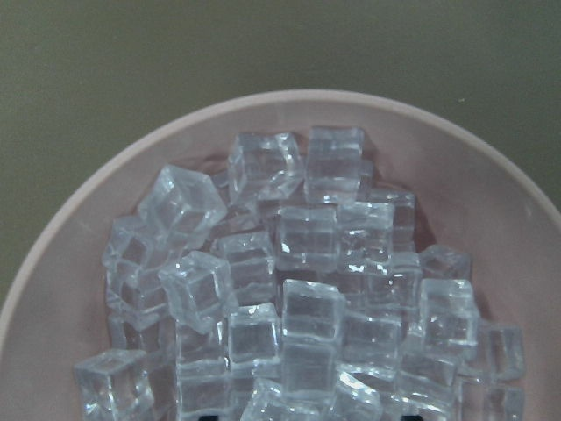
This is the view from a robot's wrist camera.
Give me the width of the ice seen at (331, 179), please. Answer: 2.0 cm.
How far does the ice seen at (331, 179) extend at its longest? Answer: 2.9 cm.
